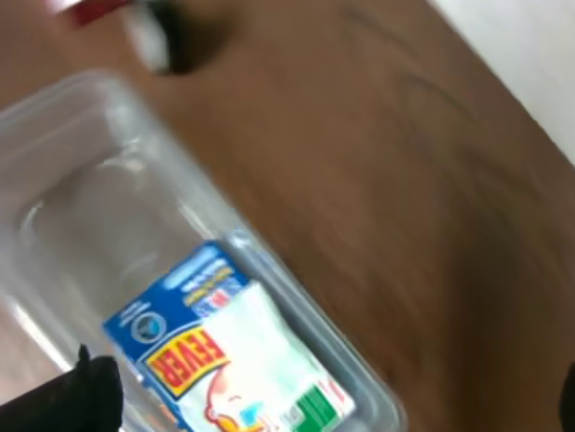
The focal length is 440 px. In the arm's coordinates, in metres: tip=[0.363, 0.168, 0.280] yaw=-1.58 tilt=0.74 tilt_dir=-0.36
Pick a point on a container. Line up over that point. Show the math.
Container: at (66, 198)
Spot straight below the gripper: (240, 362)
Gap right in the image ~ -0.140 m
Gap up in the image ~ 0.122 m
Image right, in the arm's axes = (cos(yaw), sin(yaw)) = (cos(-1.58), sin(-1.58)) = (-0.009, -1.000)
Image up, in the arm's axes = (-sin(yaw), cos(yaw)) = (1.000, -0.009)
Move = gap right * image right + gap up * image up = -0.140 * (-0.009, -1.000) + 0.122 * (1.000, -0.009) = (0.123, 0.139) m
New position = tip + move = (0.363, 0.168) + (0.123, 0.139) = (0.486, 0.307) m
Length of the move = sqrt(0.123**2 + 0.139**2) = 0.186 m
Already lined up (within 0.02 m)? 0.186 >= 0.02, so no
